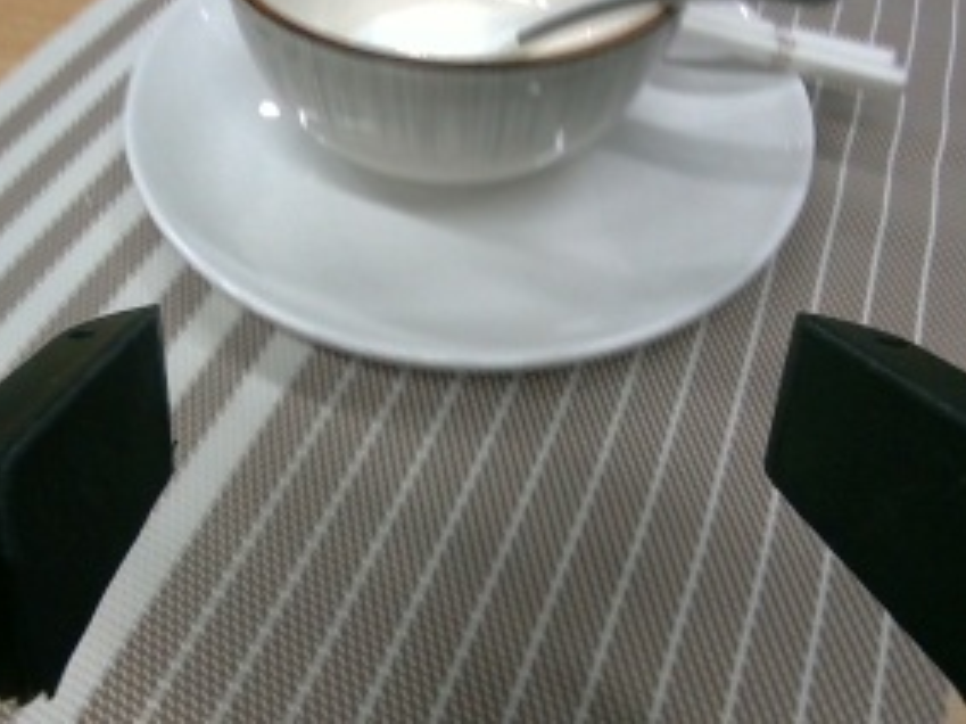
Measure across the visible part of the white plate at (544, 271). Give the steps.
Actual span: about 17.6 cm
Edge pixels: (128, 134), (773, 251)
Span in the image = sqrt((773 - 128)^2 + (251 - 134)^2) = 656 px
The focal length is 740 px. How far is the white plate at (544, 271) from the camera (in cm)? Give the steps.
Depth = focal length * actual span / span in the image = 740 * 17.6 / 656 = 19.9 cm
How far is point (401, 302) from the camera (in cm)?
19.1
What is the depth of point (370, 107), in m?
0.161
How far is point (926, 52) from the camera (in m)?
0.254
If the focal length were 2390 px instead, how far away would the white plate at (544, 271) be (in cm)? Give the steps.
Depth = focal length * actual span / span in the image = 2390 * 17.6 / 656 = 64.1 cm
